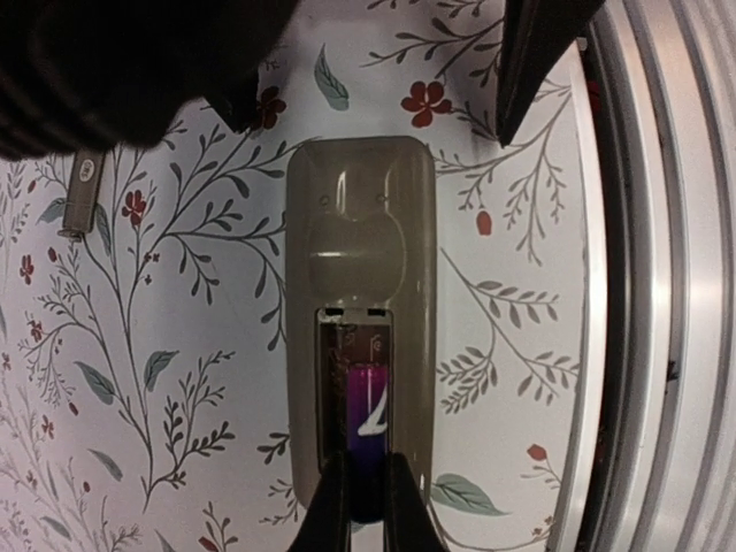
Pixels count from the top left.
> For this image, is the spot at pixel column 231, row 518 less than 400 millimetres away from the camera?
Yes.
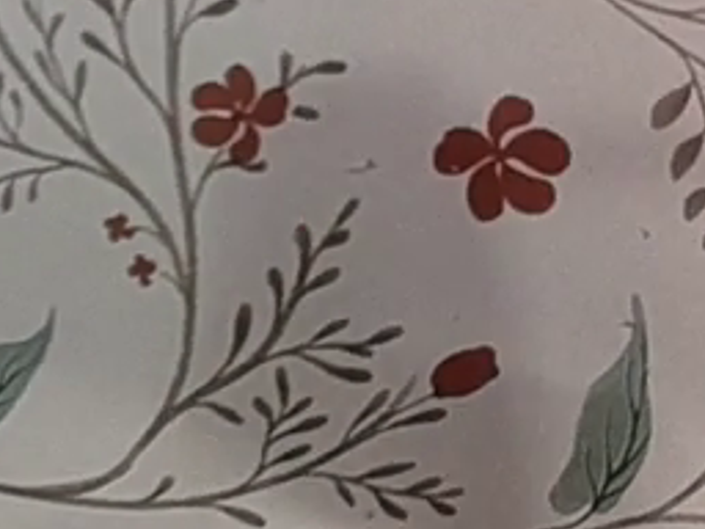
> For this image, is the spot at pixel column 670, row 117 less than 80 millimetres away from the camera?
No.
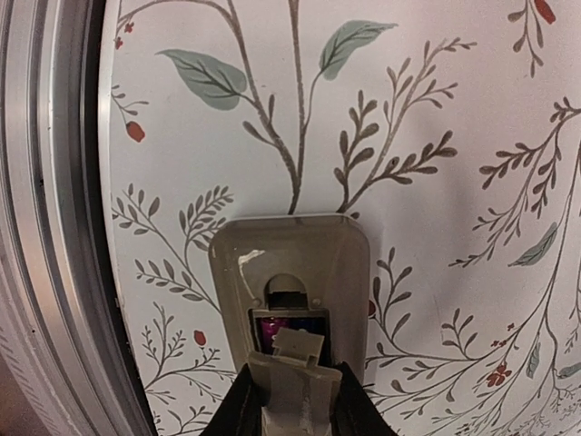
> For this image, is the spot at pixel column 388, row 132 less than 130 millimetres away from the camera?
Yes.
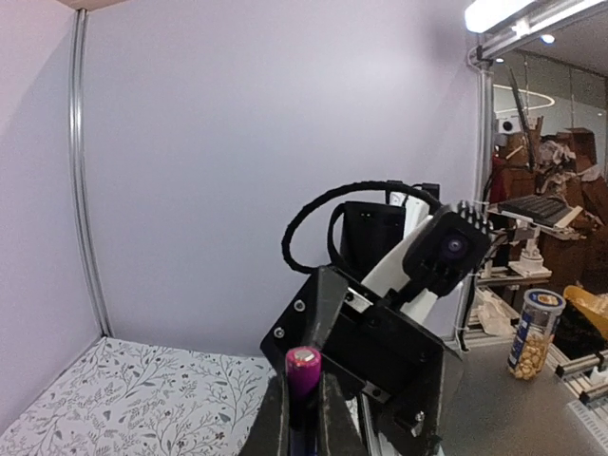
> For this image, is the spot at pixel column 522, row 124 less than 300 millimetres away from the camera?
No.
